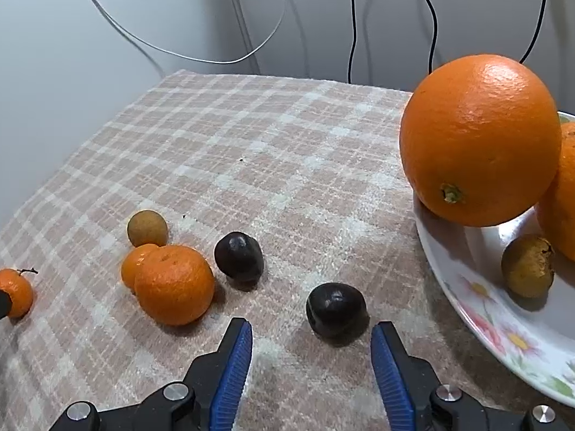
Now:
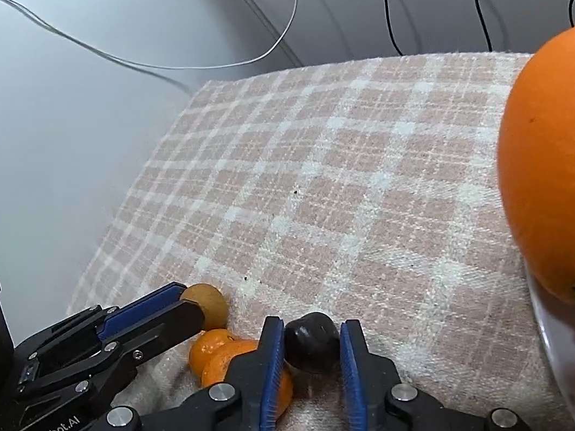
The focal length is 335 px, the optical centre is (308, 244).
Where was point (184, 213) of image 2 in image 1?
[136, 166]
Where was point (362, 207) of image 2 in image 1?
[294, 178]
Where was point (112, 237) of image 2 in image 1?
[59, 179]
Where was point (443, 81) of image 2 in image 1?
[380, 106]
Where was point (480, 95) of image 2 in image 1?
hidden
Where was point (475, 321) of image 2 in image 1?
[371, 262]
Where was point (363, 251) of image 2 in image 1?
[288, 206]
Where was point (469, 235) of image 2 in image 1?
[375, 205]
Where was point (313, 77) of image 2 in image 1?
[276, 84]
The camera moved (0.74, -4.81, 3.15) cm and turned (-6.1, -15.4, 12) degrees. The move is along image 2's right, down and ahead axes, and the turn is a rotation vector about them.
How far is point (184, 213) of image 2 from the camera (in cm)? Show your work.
In image 1: (136, 166)
Lens distortion: too large to triangulate
Depth by eye ≈ 25.6 cm
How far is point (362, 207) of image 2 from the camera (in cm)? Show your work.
In image 1: (294, 178)
Lens distortion: small
Corrected for the turn = (294, 178) rotated by (6.1, 15.4, -12) degrees = (367, 133)
Shift in y = 133 - 207 = -74 px
Pixels from centre = 133 - 244 = -111 px
Depth = (focal length · move down - pixels from centre · move ahead) / shift = (335 · (-4.81) - (-111) · 3.15) / (-74) = (-1611.35 - (-349.65)) / (-74) = -1261.7 / (-74) = 17.1 cm
